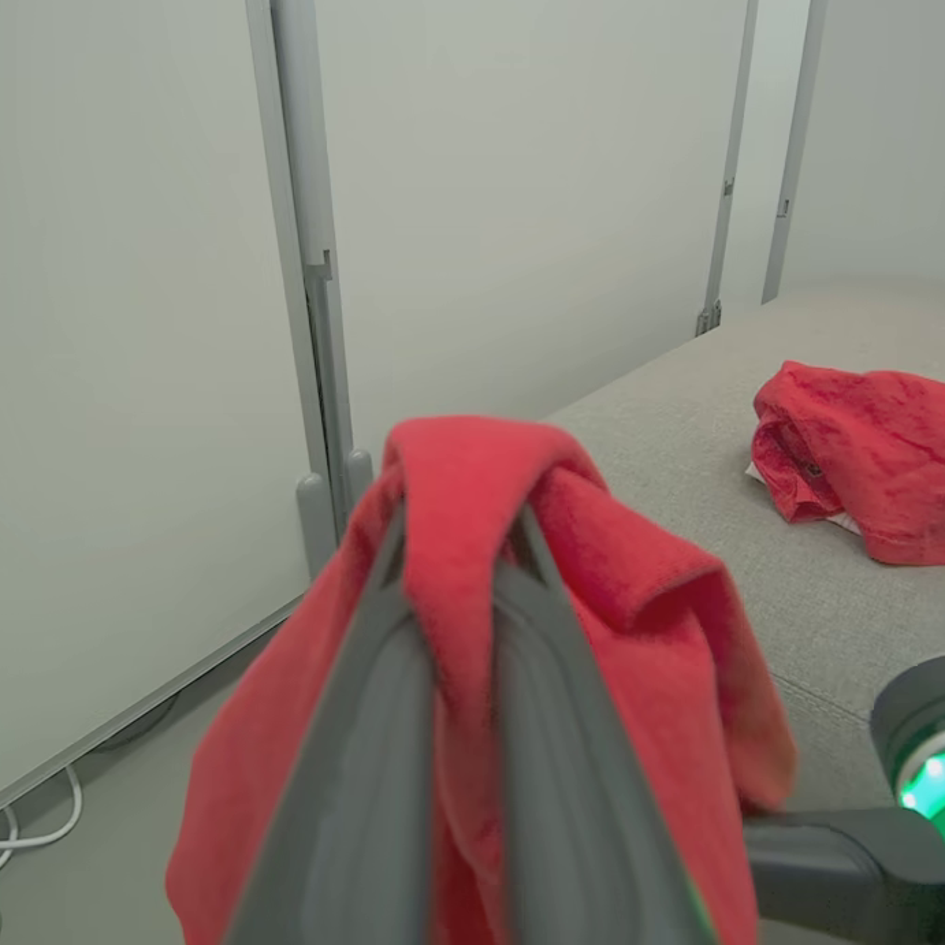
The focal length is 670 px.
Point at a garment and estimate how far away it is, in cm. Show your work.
Pixel: (884, 446)
Opposite edges: (891, 562), (928, 378)
Size in the image = sqrt((928 - 891)^2 + (562 - 378)^2) = 188 px
Real size: about 13.2 cm
Distance = focal length * real size / size in the image = 670 * 13.2 / 188 = 47.0 cm
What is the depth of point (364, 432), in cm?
88.3
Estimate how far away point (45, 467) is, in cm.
58.1
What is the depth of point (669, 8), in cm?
110.0
